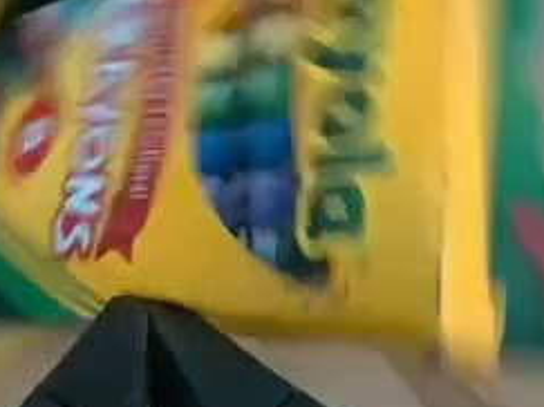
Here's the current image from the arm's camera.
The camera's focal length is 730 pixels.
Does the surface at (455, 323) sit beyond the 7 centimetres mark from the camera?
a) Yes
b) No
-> a) Yes
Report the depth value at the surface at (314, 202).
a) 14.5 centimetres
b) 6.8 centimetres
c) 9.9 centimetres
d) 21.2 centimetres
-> c) 9.9 centimetres
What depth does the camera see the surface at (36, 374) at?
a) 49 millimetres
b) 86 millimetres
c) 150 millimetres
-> c) 150 millimetres
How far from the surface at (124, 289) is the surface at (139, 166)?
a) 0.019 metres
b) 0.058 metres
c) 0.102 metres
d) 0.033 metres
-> a) 0.019 metres
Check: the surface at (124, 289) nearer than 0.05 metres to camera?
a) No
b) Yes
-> a) No
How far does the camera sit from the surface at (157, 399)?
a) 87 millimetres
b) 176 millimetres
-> a) 87 millimetres
